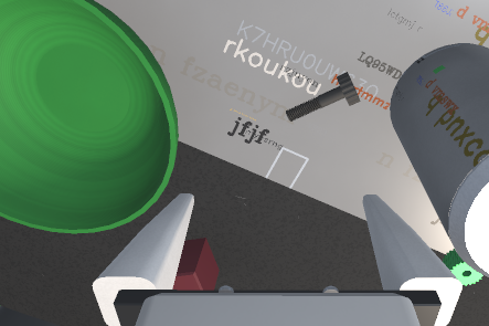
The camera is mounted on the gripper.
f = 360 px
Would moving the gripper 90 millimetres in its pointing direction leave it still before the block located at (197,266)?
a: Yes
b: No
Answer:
b
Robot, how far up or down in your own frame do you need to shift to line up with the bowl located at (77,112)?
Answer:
Up: 12 millimetres.
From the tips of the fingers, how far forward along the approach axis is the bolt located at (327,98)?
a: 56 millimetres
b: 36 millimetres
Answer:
a
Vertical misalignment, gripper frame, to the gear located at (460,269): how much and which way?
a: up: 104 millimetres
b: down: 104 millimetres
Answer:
b
